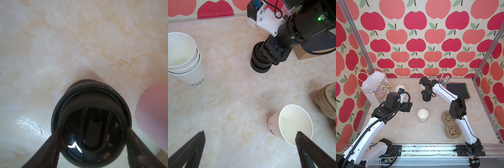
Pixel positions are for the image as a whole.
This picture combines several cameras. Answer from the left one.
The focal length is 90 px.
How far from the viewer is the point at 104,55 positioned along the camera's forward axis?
0.532 feet

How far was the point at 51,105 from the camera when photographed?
166 millimetres

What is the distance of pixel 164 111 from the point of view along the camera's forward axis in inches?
5.09

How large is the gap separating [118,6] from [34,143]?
261mm

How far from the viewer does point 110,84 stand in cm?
17.0

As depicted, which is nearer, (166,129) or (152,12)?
(166,129)

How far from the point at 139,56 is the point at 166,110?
95mm

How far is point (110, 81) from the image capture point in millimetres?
170

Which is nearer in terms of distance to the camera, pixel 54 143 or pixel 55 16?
pixel 54 143

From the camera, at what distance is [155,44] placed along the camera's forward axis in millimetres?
168

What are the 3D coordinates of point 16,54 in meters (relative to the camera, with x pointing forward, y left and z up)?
(0.150, 0.100, 0.042)

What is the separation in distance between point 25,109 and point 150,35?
0.829ft

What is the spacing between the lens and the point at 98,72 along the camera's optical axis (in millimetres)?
165

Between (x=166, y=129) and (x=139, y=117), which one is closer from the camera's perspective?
(x=166, y=129)

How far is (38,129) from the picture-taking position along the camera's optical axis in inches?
6.68

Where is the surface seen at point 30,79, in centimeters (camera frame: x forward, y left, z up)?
(15.7, 8.3, 0.7)

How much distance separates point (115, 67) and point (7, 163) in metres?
0.235
